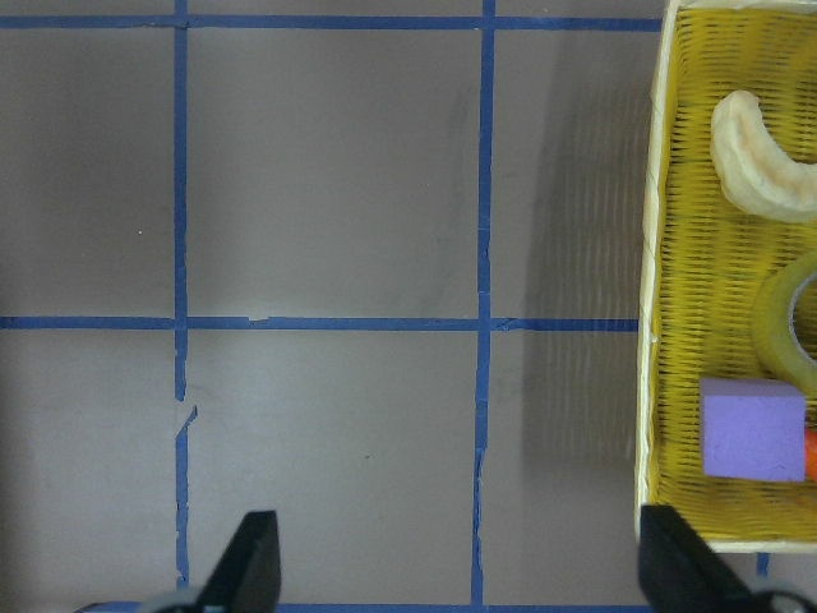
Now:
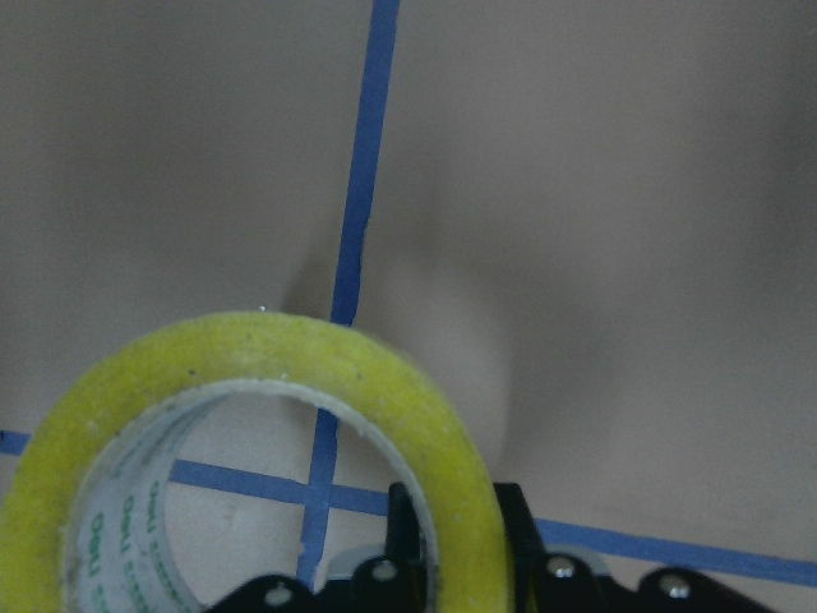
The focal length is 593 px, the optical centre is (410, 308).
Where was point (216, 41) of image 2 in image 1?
[101, 105]
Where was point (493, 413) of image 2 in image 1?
[261, 267]
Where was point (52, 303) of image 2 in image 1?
[33, 245]
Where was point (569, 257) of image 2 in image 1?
[284, 186]
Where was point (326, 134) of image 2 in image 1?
[160, 143]
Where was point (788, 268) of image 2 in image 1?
[384, 177]
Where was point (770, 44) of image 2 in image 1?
[357, 77]
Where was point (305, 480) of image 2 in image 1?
[171, 316]
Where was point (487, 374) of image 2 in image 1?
[255, 248]
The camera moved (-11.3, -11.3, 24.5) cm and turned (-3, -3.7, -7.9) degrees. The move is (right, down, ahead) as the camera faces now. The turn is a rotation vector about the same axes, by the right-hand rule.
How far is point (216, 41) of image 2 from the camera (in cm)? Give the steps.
Match in image 1: (101, 105)
Lens distortion: small
Corrected for the turn = (101, 105) rotated by (3, 3.7, 7.9) degrees = (174, 38)
Parallax in x = 174 - 216 = -42 px
Pixels from centre = 174 - 410 = -236 px
Depth = (focal length · move right - pixels from centre · move ahead) / parallax = (593 · (-11.3) - (-236) · 24.5) / (-42) = (-6700.9 - (-5782)) / (-42) = -918.9 / (-42) = 21.9 cm
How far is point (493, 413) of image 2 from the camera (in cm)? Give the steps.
Match in image 1: (261, 267)
Lens distortion: small
Corrected for the turn = (261, 267) rotated by (3, 3.7, 7.9) degrees = (309, 219)
Parallax in y = 219 - 413 = -194 px
Pixels from centre = 219 - 308 = -89 px
Depth = (focal length · move down - pixels from centre · move ahead) / parallax = (593 · (-11.3) - (-89) · 24.5) / (-194) = (-6700.9 - (-2180.5)) / (-194) = -4520.4 / (-194) = 23.3 cm
